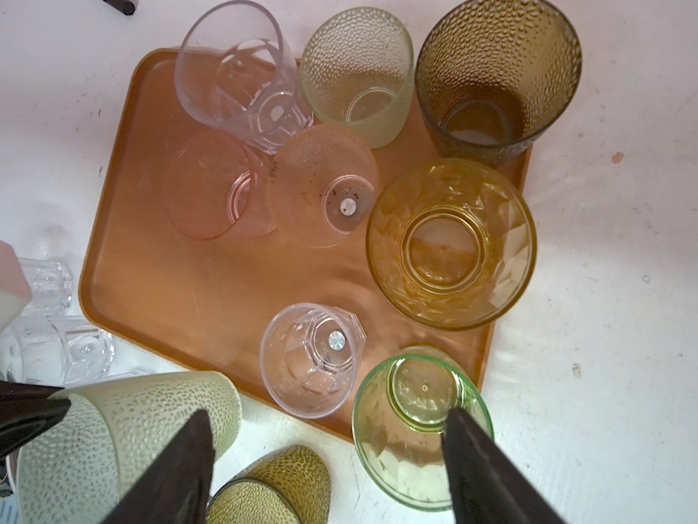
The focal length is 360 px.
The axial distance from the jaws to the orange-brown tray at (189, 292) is 213 millimeters.
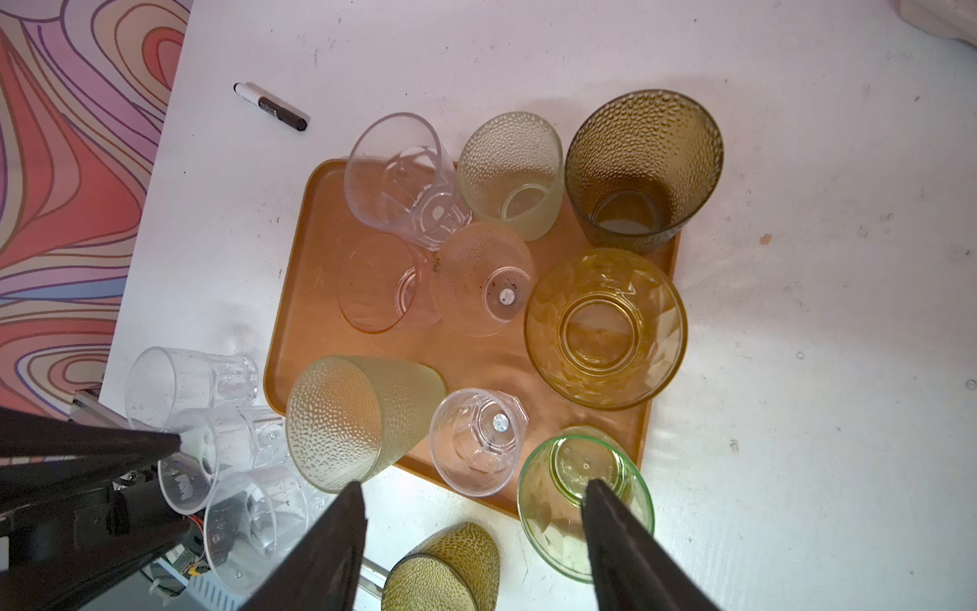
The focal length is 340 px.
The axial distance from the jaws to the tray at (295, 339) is 269 millimeters.
